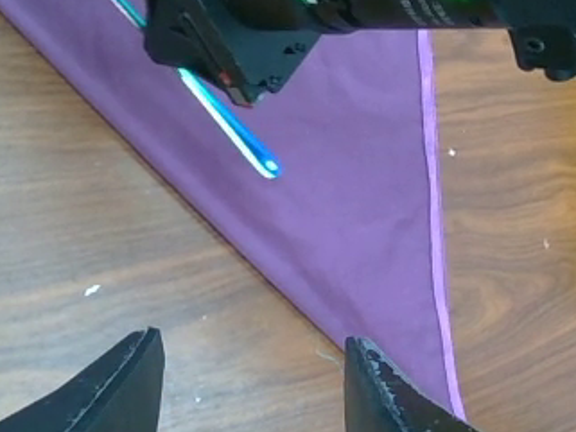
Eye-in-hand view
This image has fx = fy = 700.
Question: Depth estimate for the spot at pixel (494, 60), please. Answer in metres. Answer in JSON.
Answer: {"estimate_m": 0.539}

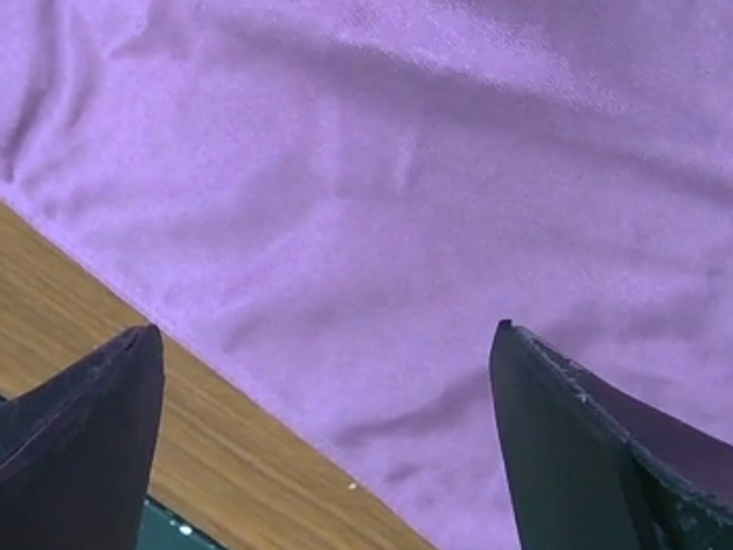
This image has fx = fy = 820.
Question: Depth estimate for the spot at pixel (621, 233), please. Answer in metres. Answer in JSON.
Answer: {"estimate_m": 0.218}

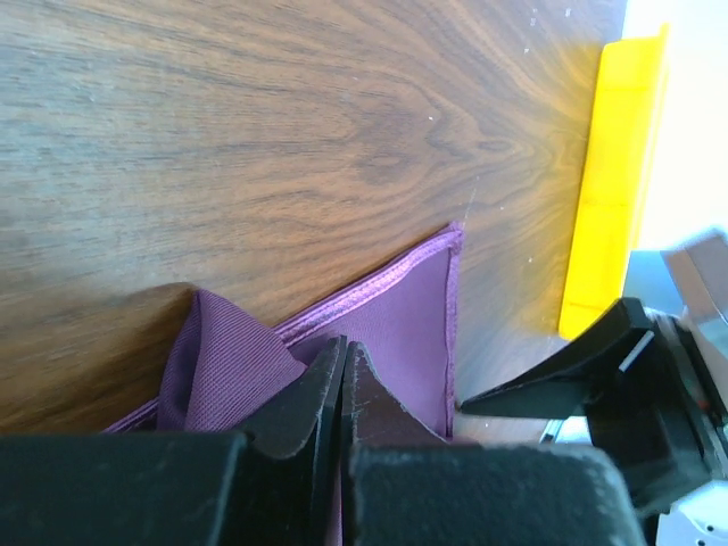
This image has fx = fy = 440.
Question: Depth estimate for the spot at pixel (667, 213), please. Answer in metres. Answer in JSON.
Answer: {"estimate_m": 0.675}

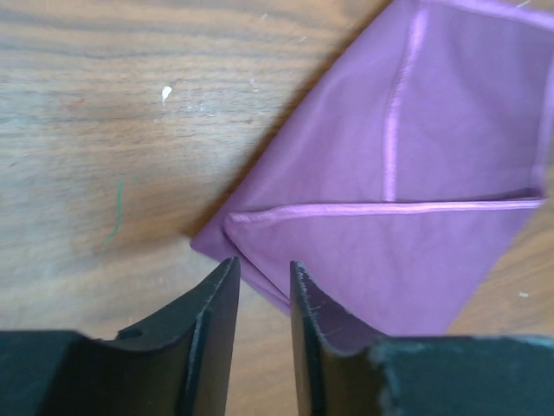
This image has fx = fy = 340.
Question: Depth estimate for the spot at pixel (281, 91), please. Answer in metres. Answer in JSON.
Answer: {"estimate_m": 0.199}

